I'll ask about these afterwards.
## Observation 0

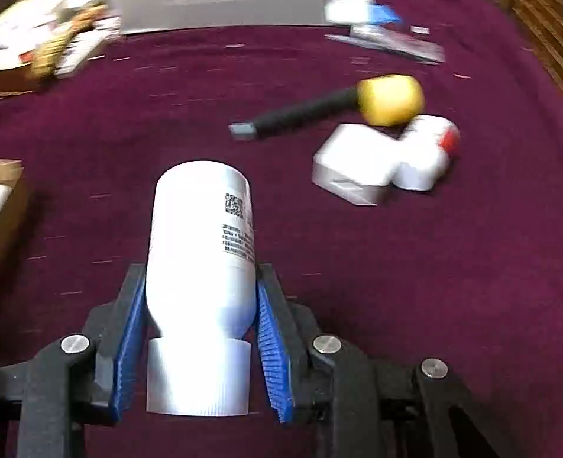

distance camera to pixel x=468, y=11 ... 43.4 cm
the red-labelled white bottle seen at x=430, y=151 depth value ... 25.2 cm
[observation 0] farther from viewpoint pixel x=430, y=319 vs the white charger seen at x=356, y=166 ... The white charger seen at x=356, y=166
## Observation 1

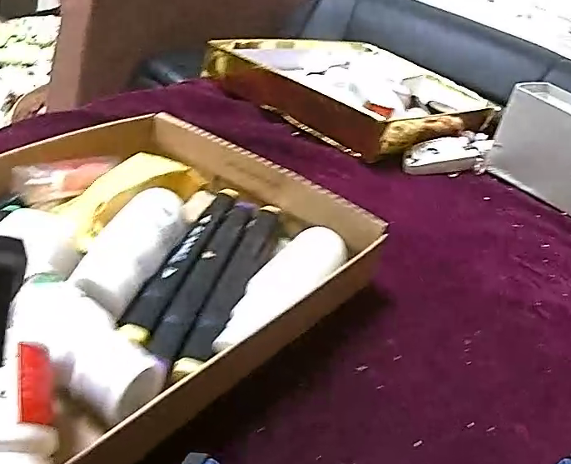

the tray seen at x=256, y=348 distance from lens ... 20.4 cm
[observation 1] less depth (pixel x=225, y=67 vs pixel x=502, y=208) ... Pixel x=502, y=208
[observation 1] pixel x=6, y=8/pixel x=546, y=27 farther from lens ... Pixel x=6, y=8
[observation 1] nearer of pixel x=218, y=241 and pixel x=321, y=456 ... Pixel x=321, y=456
